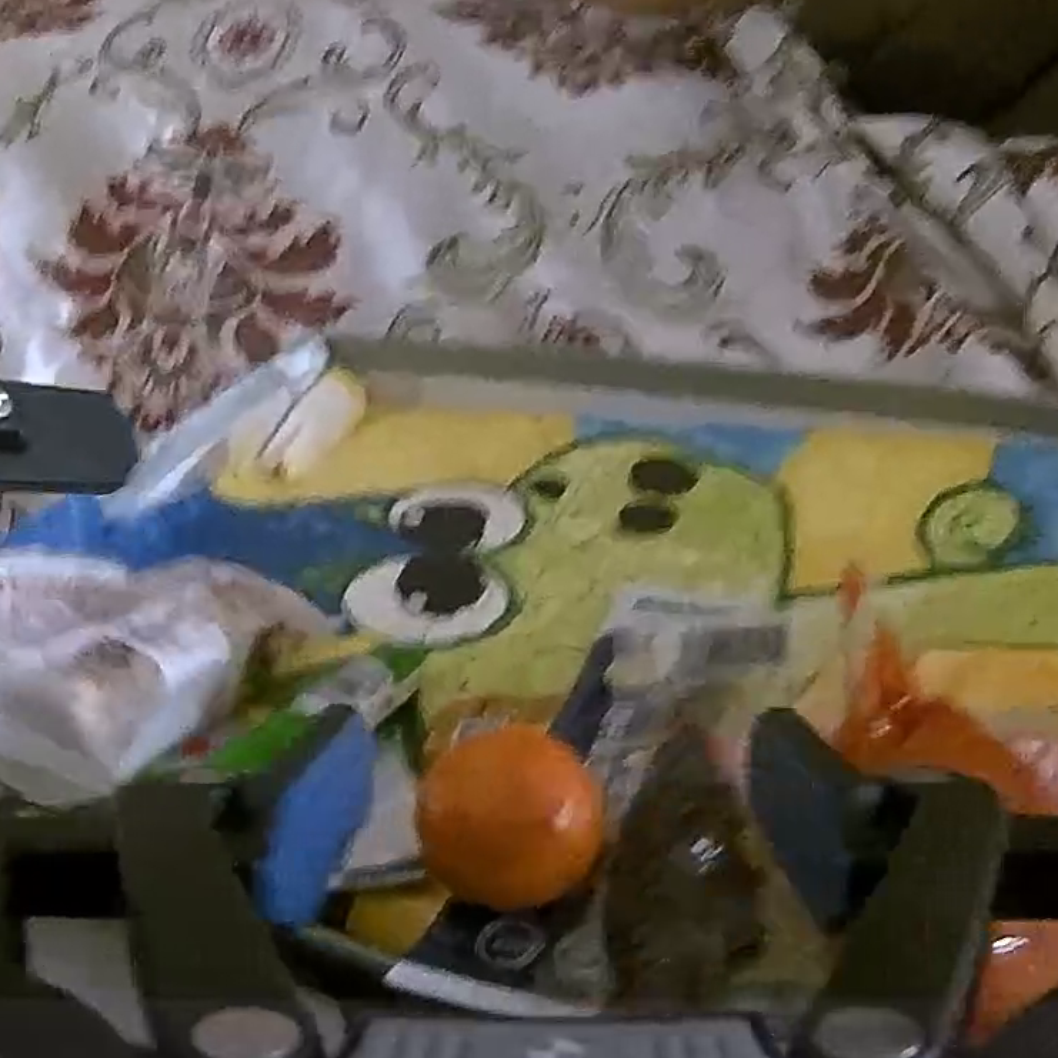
Tell me if the small orange ball is wider than 1.7 cm. Reply YES or NO.

YES

Range to the small orange ball (centimetres)? Roughly is fine.

The small orange ball sits 19 cm from the camera.

